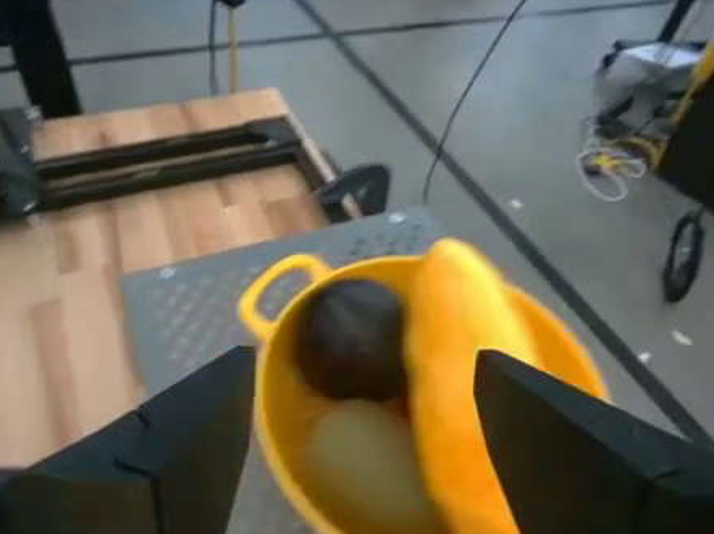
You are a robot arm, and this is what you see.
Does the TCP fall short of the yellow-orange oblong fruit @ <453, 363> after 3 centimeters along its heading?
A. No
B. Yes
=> B.
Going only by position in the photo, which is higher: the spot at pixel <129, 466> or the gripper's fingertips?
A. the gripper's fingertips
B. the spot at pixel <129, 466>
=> A.
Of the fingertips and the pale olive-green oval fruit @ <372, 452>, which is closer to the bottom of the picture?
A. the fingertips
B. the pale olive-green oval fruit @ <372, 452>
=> B.
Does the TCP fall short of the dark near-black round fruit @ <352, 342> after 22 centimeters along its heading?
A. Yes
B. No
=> B.
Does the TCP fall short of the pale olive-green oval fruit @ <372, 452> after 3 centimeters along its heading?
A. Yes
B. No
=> A.
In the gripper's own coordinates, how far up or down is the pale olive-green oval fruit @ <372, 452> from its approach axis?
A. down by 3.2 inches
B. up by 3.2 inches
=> A.
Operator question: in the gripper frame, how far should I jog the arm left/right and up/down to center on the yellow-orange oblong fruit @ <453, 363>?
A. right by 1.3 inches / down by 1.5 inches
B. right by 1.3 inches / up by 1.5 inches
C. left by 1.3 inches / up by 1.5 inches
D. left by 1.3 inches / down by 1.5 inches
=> A.
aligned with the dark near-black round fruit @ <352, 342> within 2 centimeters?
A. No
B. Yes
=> A.
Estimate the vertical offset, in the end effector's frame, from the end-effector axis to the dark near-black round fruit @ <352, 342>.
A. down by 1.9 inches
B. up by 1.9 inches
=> A.
